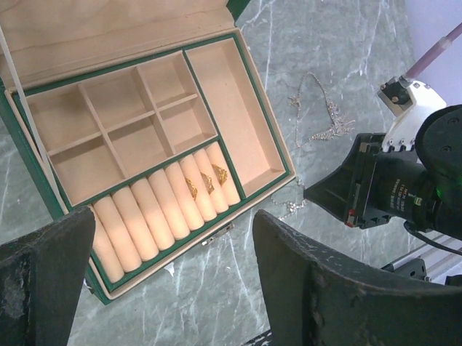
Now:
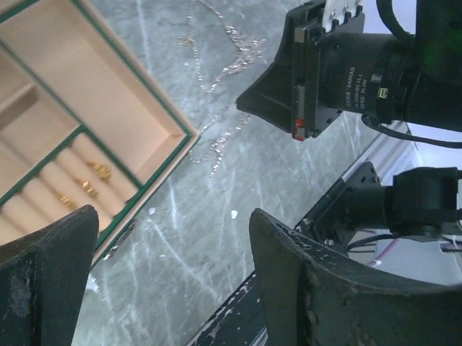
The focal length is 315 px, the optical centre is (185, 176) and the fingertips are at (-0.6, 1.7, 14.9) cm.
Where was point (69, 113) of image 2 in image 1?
[214, 124]
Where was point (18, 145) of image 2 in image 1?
[171, 134]
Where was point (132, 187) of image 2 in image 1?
[237, 196]
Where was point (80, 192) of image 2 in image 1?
[203, 185]
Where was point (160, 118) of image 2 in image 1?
[267, 152]
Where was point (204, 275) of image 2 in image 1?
[255, 300]
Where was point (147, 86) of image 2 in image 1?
[268, 124]
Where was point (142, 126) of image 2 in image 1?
[253, 154]
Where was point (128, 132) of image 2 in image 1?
[243, 154]
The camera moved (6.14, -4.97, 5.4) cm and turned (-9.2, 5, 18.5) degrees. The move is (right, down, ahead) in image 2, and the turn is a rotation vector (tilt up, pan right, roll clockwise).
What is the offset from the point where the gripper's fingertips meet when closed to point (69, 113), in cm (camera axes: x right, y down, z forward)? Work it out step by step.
Match in image 1: (214, 124)
Lens distortion: small
Without the rotation = (214, 124) rotated by (9.2, -5, -18.5) degrees = (160, 69)
Shift in x = 160 - 69 = 91 px
Pixels from centre = 160 - 185 = -25 px
Depth = (focal length * move right - pixels from centre * move ahead) / shift = (315 * 6.14 - (-25) * 5.4) / 91 = (1934.1 - (-135)) / 91 = 2069.1 / 91 = 22.7 cm
Right of the camera = (x - centre x) * depth / focal length = (69 - 185) * 22.7 / 315 = -8.4 cm
Down from the camera = (y - centre y) * depth / focal length = (113 - 176) * 22.7 / 315 = -4.5 cm
Offset = (right, down, depth) - fingertips = (-8.4, -4.5, 22.7) - (-0.6, 1.7, 14.9) = (-7.8, -6.2, 7.8) cm
Between the fingers? no
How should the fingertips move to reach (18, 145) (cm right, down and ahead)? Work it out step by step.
Match in image 1: (171, 134)
Lens distortion: small
Without the rotation = (171, 134) rotated by (9.2, -5, -18.5) degrees = (121, 93)
Shift in x = 121 - 18 = 103 px
Pixels from centre = 121 - 185 = -64 px
Depth = (focal length * move right - pixels from centre * move ahead) / shift = (315 * 6.14 - (-64) * 5.4) / 103 = (1934.1 - (-345.6)) / 103 = 2279.7 / 103 = 22.1 cm
Right of the camera = (x - centre x) * depth / focal length = (18 - 185) * 22.1 / 315 = -11.7 cm
Down from the camera = (y - centre y) * depth / focal length = (145 - 176) * 22.1 / 315 = -2.2 cm
Offset = (right, down, depth) - fingertips = (-11.7, -2.2, 22.1) - (-0.6, 1.7, 14.9) = (-11.1, -3.9, 7.2) cm
Between the fingers? no
